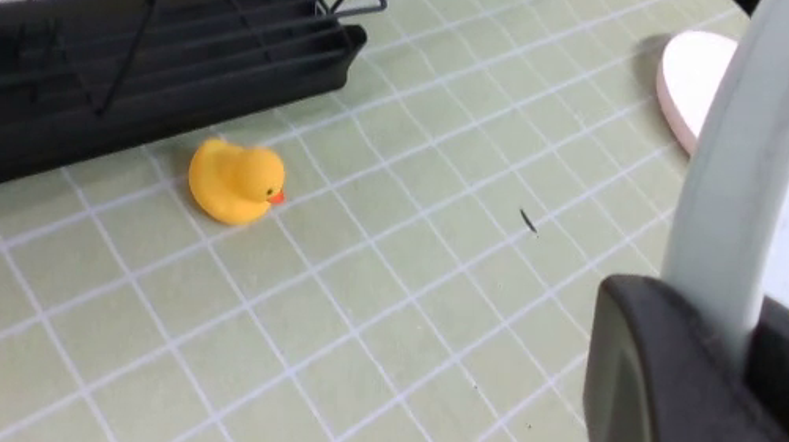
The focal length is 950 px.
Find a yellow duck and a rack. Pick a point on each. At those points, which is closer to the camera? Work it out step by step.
Yellow duck: pixel (237, 183), depth ≈ 51.3 cm
Rack: pixel (188, 24), depth ≈ 60.2 cm
Compare the depths: 51.3 < 60.2
Closer to the camera: yellow duck
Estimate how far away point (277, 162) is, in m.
0.53
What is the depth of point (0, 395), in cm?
42.5
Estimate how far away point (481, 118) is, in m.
0.70
